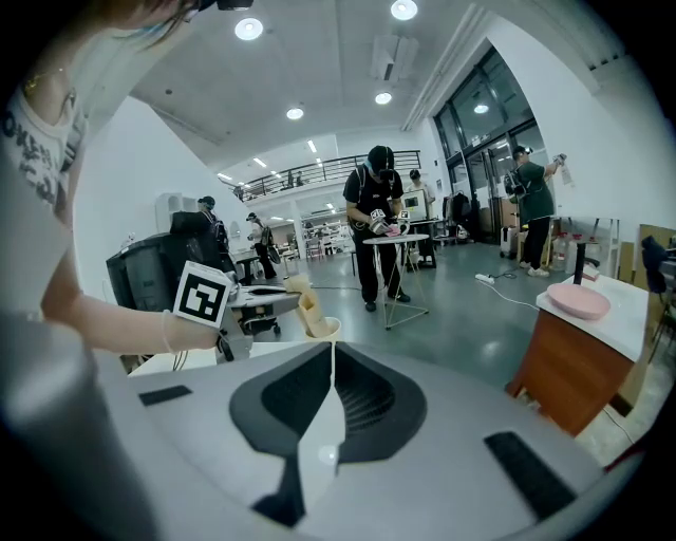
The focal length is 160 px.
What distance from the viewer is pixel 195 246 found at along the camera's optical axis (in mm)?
1064

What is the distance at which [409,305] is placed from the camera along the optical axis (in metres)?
1.41

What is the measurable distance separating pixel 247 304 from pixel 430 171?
6.36 m

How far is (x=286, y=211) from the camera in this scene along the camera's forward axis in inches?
230.05

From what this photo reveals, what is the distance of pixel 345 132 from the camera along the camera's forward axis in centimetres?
530.3

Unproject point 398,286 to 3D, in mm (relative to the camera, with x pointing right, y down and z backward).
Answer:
(623, 229, -1559)

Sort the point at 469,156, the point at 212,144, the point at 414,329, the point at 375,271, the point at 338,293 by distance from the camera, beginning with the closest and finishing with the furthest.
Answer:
1. the point at 414,329
2. the point at 375,271
3. the point at 338,293
4. the point at 469,156
5. the point at 212,144

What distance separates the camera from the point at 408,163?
4.97 metres

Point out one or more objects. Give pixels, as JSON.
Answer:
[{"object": "pale cup", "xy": [325, 330]}]

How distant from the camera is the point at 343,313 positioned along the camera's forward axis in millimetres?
1517

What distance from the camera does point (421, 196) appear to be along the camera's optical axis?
2.07 meters

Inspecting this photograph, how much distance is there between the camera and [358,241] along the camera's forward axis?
150.4 centimetres

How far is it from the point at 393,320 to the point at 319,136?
270.05 inches

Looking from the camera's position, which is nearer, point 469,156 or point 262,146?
point 469,156

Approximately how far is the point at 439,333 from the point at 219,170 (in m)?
8.64

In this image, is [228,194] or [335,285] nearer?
[335,285]

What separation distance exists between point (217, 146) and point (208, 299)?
7.84 meters

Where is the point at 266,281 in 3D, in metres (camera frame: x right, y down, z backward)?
(-1.583, 0.379, -3.345)
